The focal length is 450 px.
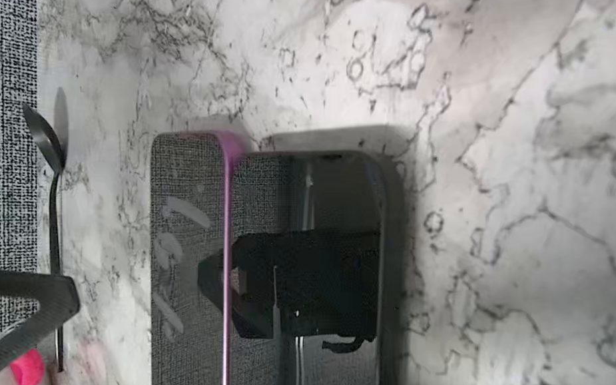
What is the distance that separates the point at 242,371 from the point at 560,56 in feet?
0.415

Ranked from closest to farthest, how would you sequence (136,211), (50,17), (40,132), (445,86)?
1. (445,86)
2. (136,211)
3. (40,132)
4. (50,17)

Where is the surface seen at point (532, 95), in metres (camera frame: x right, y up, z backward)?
(0.044, 0.018, -0.086)

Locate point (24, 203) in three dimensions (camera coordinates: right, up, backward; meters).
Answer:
(-0.310, -0.014, -0.524)

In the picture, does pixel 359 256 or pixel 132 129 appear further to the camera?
pixel 132 129

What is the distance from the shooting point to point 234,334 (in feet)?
0.504

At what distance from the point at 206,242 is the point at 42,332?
0.292 ft

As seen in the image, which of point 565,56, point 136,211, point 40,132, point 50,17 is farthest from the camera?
point 50,17

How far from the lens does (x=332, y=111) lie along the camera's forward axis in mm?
131

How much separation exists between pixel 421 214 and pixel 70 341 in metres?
0.356

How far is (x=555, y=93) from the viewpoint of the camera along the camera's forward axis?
0.082 m

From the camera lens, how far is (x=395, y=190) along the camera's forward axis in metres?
0.104

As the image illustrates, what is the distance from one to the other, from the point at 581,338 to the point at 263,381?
0.316 feet

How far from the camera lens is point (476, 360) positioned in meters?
0.093

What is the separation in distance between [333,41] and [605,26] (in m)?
0.072

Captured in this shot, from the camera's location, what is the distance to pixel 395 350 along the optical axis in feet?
0.347

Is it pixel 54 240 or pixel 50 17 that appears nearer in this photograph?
pixel 54 240

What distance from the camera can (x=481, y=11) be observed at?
0.095 meters

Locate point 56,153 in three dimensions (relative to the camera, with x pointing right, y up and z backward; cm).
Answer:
(-19.2, 2.6, -36.7)

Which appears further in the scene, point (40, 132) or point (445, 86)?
point (40, 132)

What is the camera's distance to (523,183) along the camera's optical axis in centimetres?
8.6

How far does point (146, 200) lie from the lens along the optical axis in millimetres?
243

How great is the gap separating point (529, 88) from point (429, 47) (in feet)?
0.090
